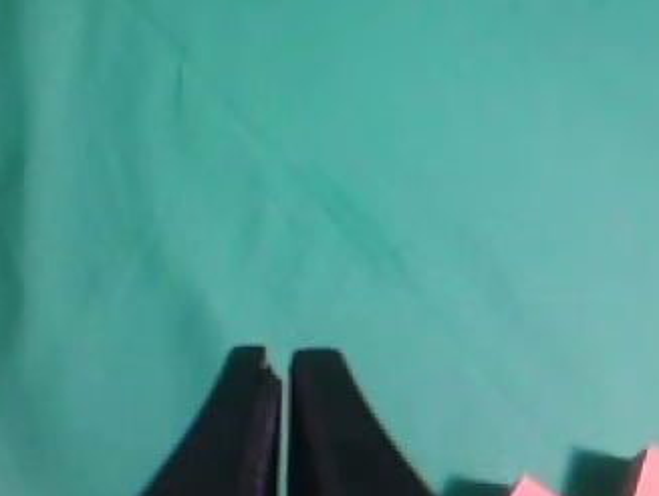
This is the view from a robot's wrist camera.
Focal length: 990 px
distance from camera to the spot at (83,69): 549 millimetres
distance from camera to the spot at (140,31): 558 millimetres
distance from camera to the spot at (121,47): 554 millimetres
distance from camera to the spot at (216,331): 489 millimetres
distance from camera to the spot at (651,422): 473 millimetres
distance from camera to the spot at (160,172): 523 millimetres
